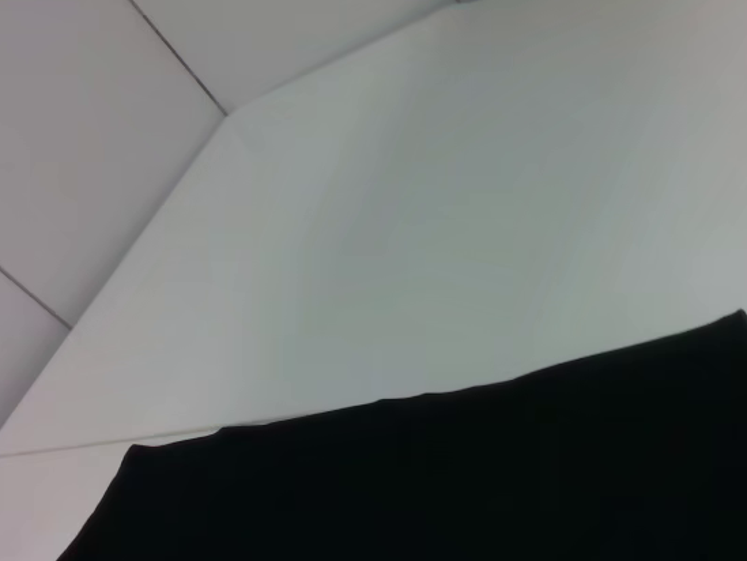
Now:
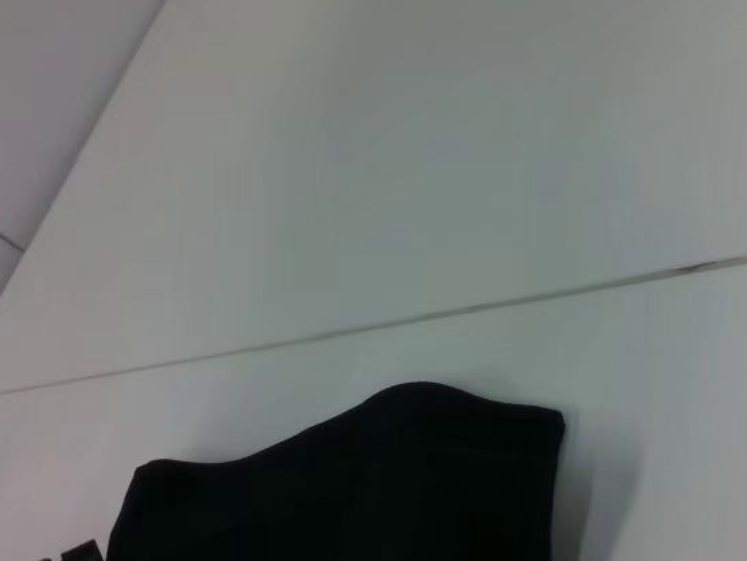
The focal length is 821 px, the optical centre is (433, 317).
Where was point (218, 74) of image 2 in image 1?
[262, 184]
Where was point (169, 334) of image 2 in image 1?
[191, 406]
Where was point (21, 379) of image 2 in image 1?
[54, 440]
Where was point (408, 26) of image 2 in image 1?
[427, 155]
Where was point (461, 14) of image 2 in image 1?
[472, 148]
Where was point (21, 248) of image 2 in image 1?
[68, 326]
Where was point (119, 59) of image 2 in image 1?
[177, 165]
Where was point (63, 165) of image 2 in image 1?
[116, 254]
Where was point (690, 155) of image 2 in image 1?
[640, 277]
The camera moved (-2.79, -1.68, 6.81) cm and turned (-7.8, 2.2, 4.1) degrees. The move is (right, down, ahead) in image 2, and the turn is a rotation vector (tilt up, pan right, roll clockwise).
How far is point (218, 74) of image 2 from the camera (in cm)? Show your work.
Match in image 1: (262, 184)
Lens distortion: small
With the camera's turn undone = (262, 184) rotated by (7.8, -2.2, -4.1) degrees = (209, 79)
Shift in x = 209 - 218 = -9 px, too small to triangulate
Depth ~ 83.1 cm
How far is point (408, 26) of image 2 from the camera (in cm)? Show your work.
Match in image 1: (427, 155)
Lens distortion: small
With the camera's turn undone = (427, 155) rotated by (7.8, -2.2, -4.1) degrees = (378, 37)
Shift in x = 378 - 408 = -30 px
Pixels from centre = 378 - 433 = -55 px
Depth = (focal length * move right - pixels from centre * move ahead) / shift = (821 * (-2.79) - (-55) * 6.81) / (-30) = (-2290.59 - (-374.55)) / (-30) = -1916.04 / (-30) = 63.9 cm
